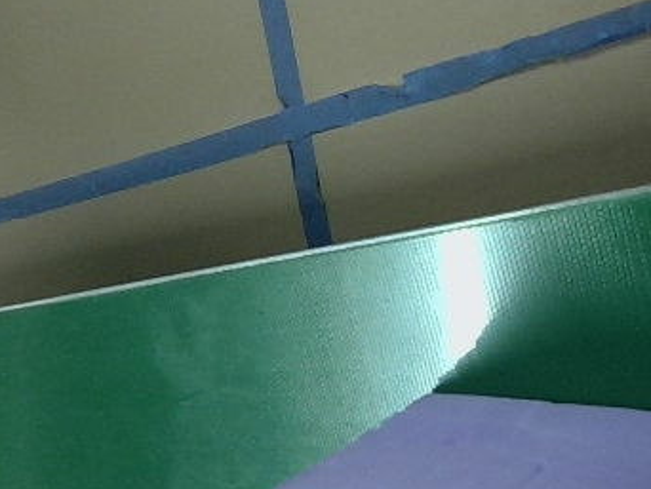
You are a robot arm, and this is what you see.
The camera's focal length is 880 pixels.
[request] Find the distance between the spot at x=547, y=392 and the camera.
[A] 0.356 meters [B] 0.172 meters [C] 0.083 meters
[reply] [B]
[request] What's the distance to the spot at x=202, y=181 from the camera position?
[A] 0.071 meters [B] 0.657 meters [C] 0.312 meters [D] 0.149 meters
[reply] [C]
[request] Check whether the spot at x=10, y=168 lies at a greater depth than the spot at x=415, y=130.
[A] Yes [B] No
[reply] [A]
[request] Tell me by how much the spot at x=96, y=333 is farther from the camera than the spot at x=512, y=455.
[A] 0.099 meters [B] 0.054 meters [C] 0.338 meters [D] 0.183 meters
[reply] [A]
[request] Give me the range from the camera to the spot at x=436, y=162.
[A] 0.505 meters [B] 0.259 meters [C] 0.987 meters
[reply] [B]
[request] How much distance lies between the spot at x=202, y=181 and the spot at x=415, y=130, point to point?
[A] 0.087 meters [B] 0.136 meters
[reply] [A]
